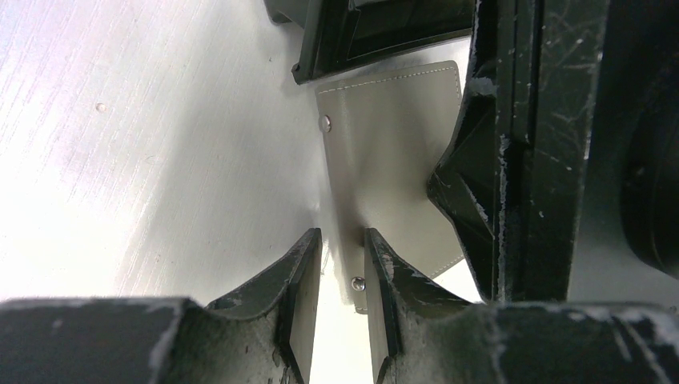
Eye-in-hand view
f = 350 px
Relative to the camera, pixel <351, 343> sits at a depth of 17.0 cm.
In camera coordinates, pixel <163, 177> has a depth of 11.8 cm.
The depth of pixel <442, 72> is 16.4 cm.
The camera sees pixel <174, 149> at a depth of 11.8 cm.
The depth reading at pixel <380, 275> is 9.3 cm.
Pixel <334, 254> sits 15.9 cm from the camera.
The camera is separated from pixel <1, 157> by 9.5 cm.
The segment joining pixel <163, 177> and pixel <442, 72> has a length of 12.9 cm.
